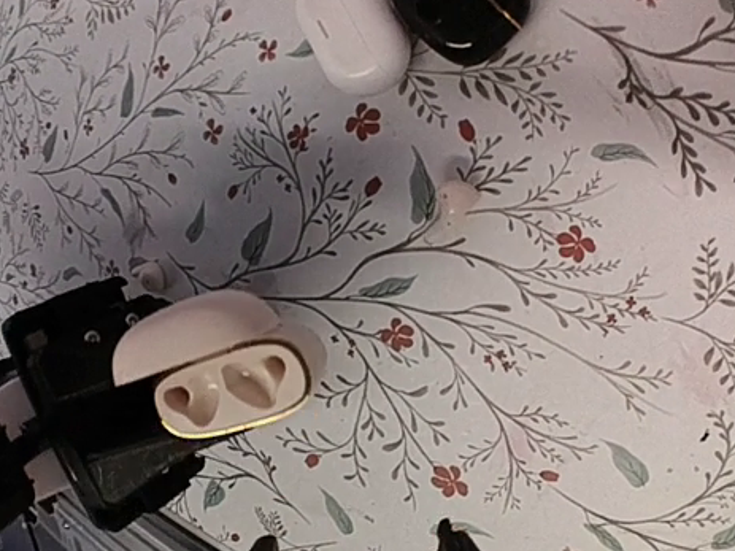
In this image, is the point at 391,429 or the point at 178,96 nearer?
the point at 391,429

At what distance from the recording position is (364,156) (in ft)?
0.775

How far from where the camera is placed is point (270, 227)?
0.268 m

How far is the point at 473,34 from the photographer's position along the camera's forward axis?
184mm

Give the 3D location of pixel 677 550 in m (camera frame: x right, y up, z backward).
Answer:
(0.136, -0.119, -0.189)

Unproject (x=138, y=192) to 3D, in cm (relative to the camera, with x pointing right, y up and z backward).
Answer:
(-14.3, 5.2, -31.6)

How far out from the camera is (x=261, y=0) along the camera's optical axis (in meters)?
0.250

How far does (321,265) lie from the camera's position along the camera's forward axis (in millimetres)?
256

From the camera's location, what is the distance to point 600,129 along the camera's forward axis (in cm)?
18.6

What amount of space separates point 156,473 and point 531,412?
15.1 centimetres

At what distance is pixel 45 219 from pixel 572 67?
0.391 metres

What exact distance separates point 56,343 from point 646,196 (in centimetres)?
22.8

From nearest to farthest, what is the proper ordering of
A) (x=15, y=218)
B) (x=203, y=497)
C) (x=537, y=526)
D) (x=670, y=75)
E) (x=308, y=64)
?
(x=670, y=75), (x=537, y=526), (x=308, y=64), (x=203, y=497), (x=15, y=218)

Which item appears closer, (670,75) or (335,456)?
(670,75)

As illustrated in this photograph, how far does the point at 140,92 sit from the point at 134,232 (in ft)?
0.292

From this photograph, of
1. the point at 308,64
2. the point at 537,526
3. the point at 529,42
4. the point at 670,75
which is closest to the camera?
the point at 670,75

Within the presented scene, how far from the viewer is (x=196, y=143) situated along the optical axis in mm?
286

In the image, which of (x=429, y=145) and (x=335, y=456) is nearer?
(x=429, y=145)

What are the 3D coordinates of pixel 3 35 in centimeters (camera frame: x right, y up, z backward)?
(-34.1, 22.8, -39.6)

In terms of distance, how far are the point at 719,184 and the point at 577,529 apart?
0.156 meters

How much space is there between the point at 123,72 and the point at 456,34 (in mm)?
231

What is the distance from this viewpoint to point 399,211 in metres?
0.232

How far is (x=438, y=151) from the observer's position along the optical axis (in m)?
0.219
